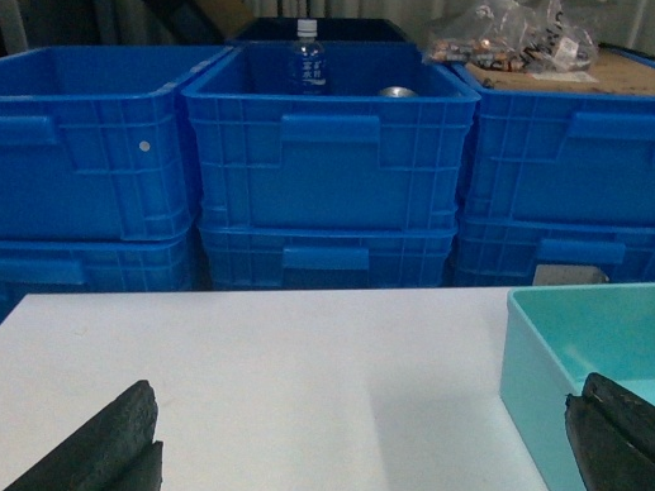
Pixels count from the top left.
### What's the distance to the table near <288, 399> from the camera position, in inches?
17.4 inches

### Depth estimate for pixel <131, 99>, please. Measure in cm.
50.0 centimeters

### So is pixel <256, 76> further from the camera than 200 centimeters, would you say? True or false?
False

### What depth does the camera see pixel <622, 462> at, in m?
0.086 meters

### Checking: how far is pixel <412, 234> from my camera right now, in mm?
613 millimeters

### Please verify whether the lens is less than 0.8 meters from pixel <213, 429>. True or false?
True

